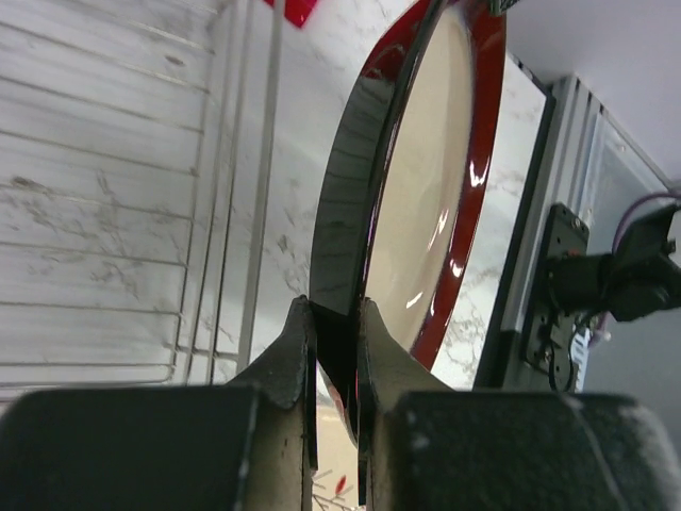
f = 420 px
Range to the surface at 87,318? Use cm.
around 24.6cm
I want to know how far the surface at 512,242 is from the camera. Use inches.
around 18.2in
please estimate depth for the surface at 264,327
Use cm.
around 30.1cm
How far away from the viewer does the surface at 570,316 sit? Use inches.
around 18.6in
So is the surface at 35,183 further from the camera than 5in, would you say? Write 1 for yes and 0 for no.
1
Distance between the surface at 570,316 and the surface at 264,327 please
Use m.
around 0.358m
